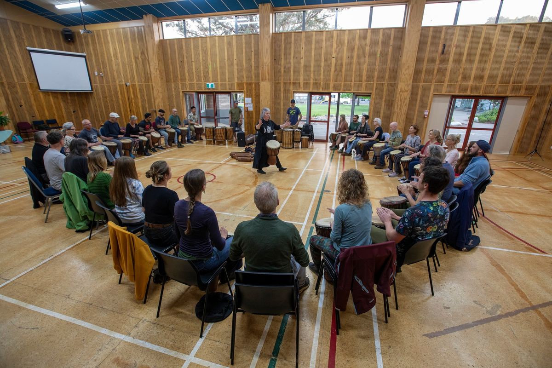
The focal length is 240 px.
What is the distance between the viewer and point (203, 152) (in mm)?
9828

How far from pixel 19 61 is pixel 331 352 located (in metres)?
16.8

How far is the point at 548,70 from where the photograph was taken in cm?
881

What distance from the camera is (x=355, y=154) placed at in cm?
949

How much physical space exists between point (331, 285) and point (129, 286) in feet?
7.91

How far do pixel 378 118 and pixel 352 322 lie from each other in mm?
7472

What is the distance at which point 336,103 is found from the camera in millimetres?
11305

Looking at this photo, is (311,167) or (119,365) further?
(311,167)

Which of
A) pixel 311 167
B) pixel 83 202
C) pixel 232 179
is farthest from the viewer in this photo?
pixel 311 167

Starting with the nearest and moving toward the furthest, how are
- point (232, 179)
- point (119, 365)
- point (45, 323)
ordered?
point (119, 365) → point (45, 323) → point (232, 179)

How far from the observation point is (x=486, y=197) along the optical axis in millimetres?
5711

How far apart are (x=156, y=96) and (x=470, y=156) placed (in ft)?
44.0

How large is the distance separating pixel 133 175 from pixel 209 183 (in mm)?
3266

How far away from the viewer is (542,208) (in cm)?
518

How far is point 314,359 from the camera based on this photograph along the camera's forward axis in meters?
2.10

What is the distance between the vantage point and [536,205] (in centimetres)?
528

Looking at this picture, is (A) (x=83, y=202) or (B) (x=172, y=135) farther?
(B) (x=172, y=135)

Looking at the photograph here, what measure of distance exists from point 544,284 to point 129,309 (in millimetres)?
4867

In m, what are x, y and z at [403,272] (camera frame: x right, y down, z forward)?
(1.68, 1.16, 3.22)

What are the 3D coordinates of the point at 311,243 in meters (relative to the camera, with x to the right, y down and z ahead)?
(0.42, 0.71, 2.91)

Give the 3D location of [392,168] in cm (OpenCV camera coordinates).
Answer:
(361, -48, 759)

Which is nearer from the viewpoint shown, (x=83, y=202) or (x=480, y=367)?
(x=480, y=367)

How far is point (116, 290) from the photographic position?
2842 millimetres
